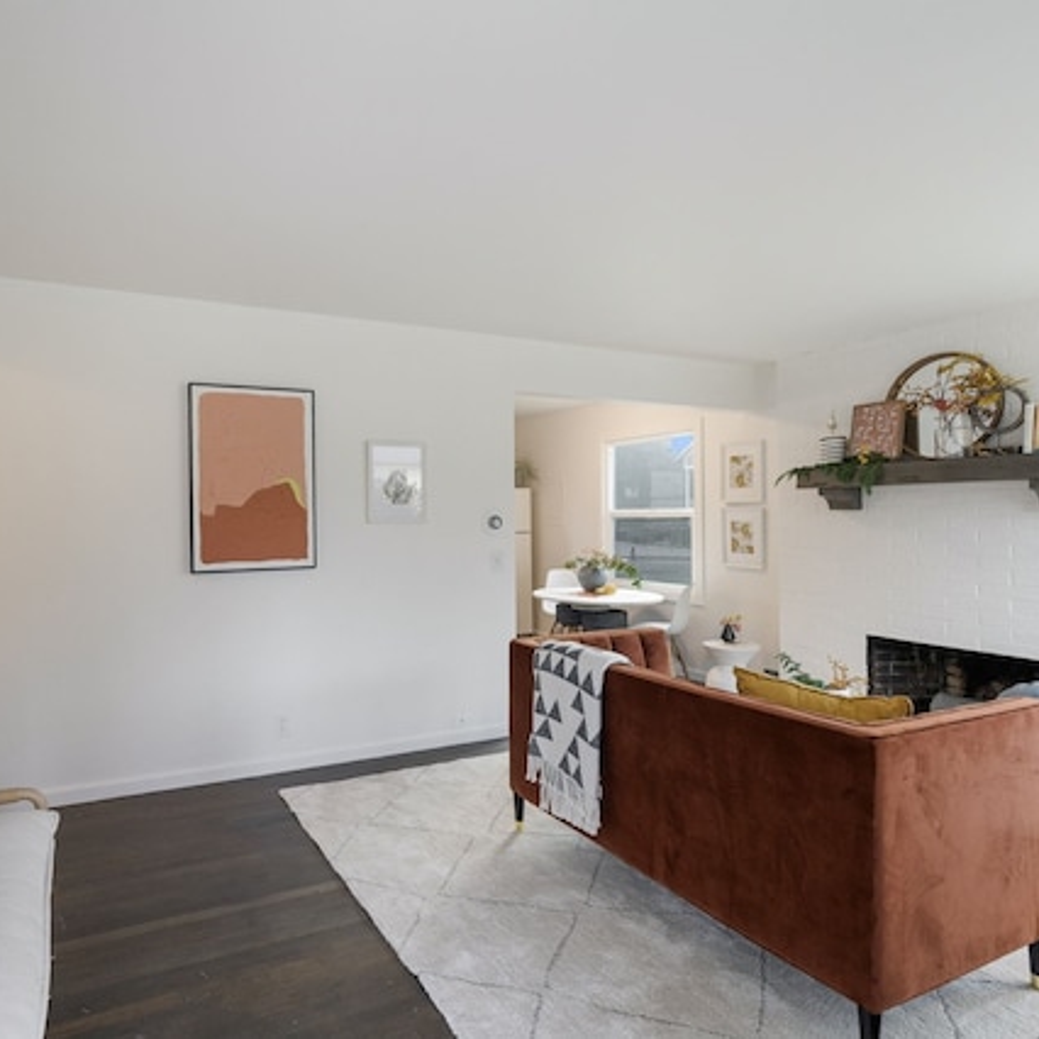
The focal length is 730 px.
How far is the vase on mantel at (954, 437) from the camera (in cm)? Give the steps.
Edge pixels: (952, 410), (952, 457)
True size ≈ 26.8 cm
Size in the image = 457 − 410 = 47 px
Distance = focal length × true size ÷ size in the image = 730 × 26.8 ÷ 47 = 416.3 cm
